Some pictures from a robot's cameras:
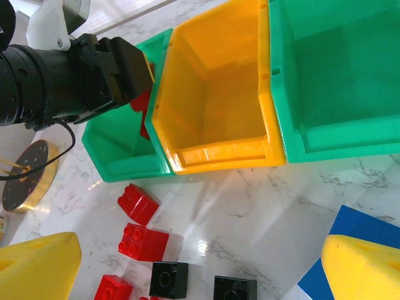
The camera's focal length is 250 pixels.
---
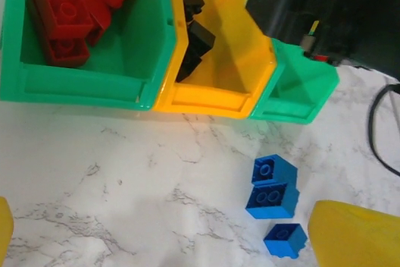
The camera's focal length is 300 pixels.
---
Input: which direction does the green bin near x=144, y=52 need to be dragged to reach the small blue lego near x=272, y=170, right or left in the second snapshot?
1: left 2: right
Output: 2
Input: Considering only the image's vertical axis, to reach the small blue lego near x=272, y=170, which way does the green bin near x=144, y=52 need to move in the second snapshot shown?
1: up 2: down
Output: 2
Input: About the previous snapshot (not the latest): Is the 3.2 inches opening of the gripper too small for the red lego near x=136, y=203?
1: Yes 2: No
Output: 2
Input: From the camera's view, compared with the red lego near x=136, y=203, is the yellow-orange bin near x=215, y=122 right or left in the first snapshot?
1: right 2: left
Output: 1
